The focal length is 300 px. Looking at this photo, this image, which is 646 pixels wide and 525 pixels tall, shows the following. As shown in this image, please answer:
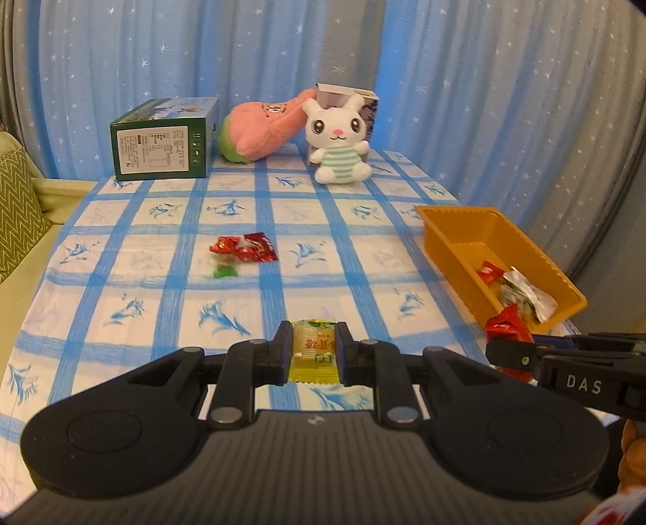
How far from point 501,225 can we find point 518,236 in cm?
4.6

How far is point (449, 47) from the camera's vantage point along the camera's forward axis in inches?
26.01

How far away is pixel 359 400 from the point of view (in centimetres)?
27.5

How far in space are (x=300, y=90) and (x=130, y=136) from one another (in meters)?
0.536

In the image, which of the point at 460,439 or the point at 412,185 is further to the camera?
the point at 412,185

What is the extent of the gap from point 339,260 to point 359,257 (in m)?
0.033

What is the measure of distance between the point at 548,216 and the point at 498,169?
0.393 metres

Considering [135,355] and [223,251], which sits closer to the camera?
[135,355]

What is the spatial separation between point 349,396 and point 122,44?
1.160 meters

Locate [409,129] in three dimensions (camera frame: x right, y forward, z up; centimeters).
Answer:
(29.7, 86.4, 40.0)

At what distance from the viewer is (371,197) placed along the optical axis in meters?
0.607

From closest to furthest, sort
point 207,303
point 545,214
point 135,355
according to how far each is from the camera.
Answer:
1. point 135,355
2. point 207,303
3. point 545,214

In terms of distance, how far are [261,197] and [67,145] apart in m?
1.072

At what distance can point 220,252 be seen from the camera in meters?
0.398

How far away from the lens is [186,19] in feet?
2.054

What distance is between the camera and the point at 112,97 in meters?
0.789

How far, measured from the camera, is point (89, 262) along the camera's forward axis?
13.84 inches

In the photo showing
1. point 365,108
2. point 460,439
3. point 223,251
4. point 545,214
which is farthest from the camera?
point 545,214

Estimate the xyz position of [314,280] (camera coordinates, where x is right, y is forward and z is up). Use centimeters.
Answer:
(-0.1, 40.2, -3.3)

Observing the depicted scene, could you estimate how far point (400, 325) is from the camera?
14.10 inches

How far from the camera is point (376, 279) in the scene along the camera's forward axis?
421 millimetres

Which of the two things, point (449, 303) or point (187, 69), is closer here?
point (449, 303)

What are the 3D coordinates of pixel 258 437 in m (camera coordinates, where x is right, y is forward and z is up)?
(-0.012, 0.053, -0.037)
